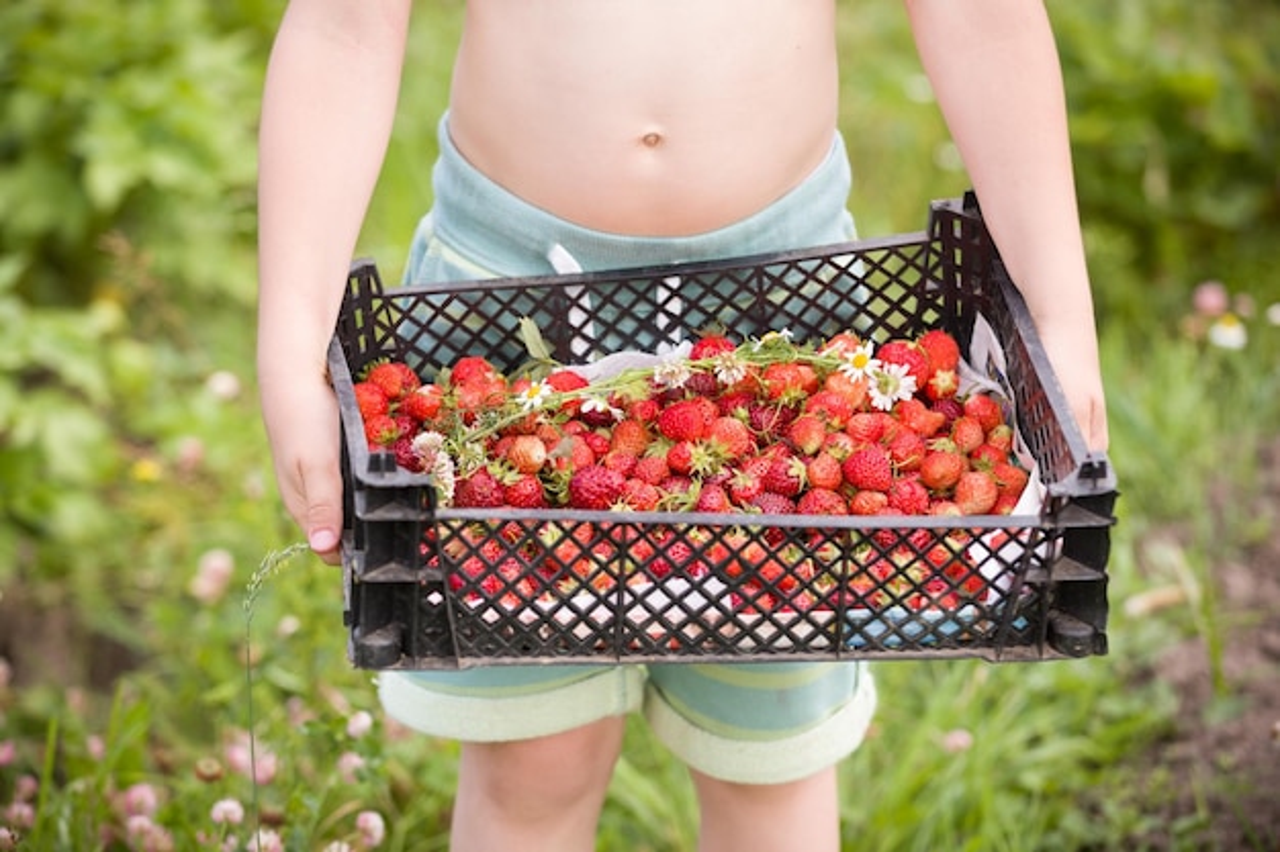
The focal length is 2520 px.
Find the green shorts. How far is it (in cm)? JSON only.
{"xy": [667, 695], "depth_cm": 151.0}
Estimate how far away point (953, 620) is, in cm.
121.1
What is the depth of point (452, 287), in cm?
140.1
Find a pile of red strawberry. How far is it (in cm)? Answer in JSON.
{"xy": [716, 466], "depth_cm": 132.1}
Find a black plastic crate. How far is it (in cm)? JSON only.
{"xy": [704, 552], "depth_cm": 120.5}
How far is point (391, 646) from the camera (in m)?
1.198
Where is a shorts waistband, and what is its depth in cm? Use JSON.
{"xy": [604, 250], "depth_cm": 141.8}
